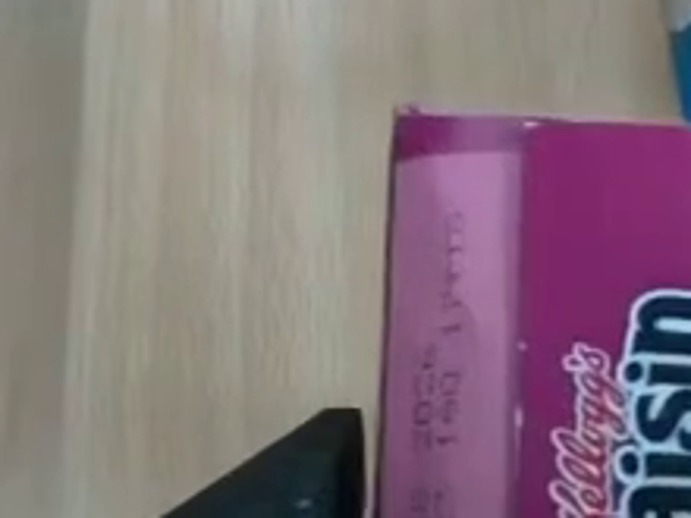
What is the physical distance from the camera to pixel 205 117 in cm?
24.2

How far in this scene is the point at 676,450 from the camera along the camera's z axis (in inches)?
3.31

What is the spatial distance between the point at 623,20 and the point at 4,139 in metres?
0.167

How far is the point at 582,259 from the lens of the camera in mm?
90

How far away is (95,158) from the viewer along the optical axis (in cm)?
23.8

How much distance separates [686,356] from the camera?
0.284 feet

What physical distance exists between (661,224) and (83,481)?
0.152 m

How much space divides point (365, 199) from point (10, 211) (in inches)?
4.12

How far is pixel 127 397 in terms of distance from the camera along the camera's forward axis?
0.217 meters

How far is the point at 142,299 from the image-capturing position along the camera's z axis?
0.225 metres

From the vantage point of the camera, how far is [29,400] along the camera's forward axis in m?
0.264

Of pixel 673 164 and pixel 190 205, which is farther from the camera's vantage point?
pixel 190 205

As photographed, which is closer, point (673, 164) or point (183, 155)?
point (673, 164)

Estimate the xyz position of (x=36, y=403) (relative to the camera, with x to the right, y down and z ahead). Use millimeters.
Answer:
(-74, 36, 264)

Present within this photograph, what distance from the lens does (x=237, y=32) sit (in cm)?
25.0

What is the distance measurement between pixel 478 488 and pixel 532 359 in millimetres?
12

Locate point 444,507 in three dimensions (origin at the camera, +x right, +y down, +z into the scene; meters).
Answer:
(0.009, 0.021, 0.086)

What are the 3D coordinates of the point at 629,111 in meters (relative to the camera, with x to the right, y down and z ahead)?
(0.068, -0.035, 0.239)
